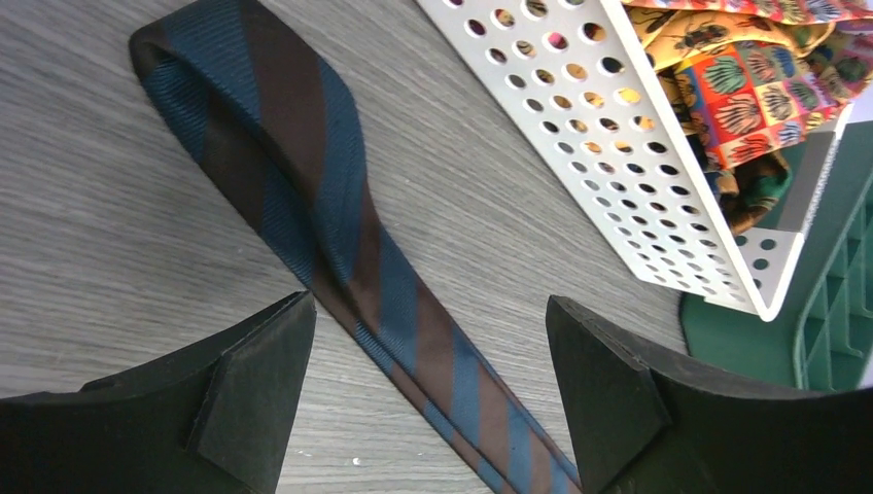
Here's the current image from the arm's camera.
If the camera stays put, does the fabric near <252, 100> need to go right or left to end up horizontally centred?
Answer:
right
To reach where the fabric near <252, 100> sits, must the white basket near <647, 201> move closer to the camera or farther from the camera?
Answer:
closer
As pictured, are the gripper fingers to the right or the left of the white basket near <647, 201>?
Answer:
left
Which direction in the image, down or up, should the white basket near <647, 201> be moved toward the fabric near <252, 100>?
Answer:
up
